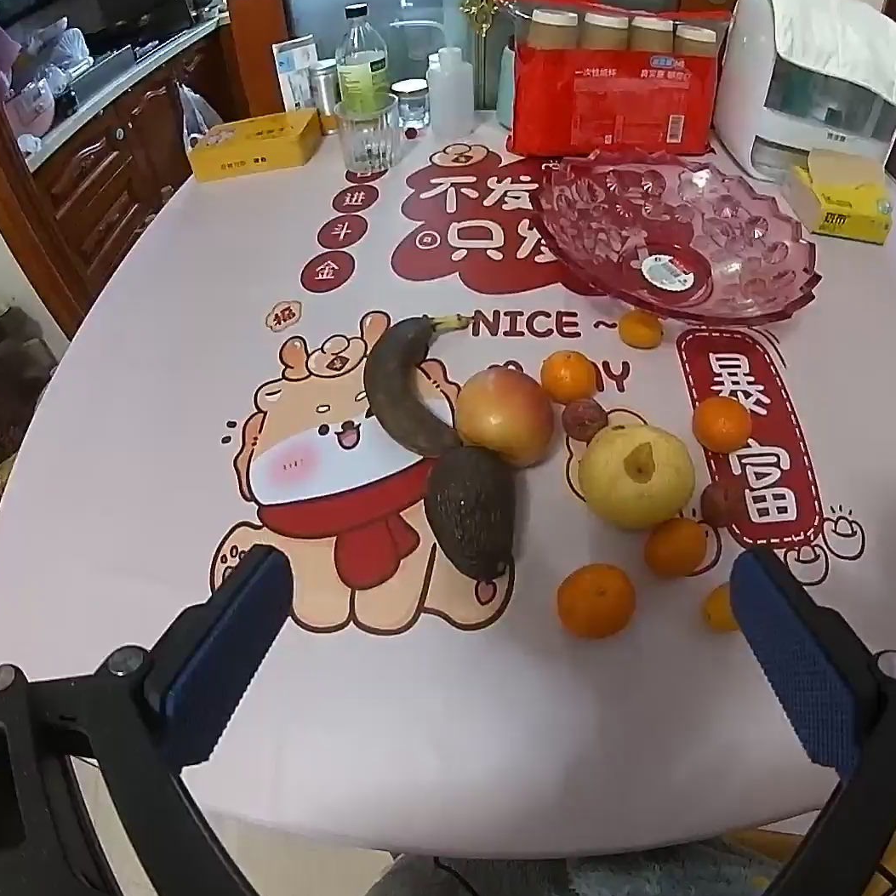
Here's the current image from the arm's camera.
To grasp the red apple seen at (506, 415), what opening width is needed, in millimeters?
65 millimeters, roughly.
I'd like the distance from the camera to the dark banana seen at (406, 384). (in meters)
Maybe 0.371 meters.
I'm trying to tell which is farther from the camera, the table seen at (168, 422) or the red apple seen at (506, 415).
That's the table.
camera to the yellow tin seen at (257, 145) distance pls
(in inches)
I'd estimate 23.0 inches.
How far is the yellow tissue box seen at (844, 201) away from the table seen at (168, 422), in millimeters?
About 769 millimeters apart.
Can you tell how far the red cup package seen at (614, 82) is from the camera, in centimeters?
53.7 centimeters.
